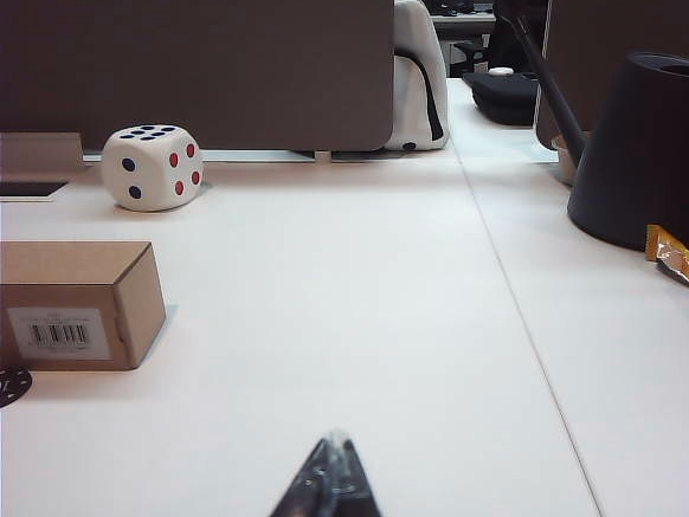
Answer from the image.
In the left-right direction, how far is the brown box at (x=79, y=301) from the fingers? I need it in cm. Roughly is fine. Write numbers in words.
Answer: left by nineteen centimetres
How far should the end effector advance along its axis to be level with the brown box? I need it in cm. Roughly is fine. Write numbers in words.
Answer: twenty centimetres
